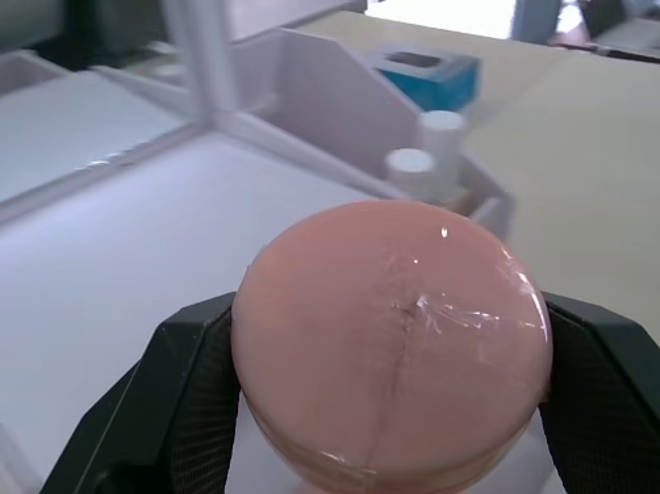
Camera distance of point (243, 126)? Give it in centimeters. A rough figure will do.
27 centimeters
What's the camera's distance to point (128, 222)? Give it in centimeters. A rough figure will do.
22 centimeters
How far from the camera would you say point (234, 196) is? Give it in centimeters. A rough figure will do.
23 centimeters
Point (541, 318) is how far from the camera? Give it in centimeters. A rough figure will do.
8 centimeters
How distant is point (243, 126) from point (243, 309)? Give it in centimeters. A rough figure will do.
20 centimeters
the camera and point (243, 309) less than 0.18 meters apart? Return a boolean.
true
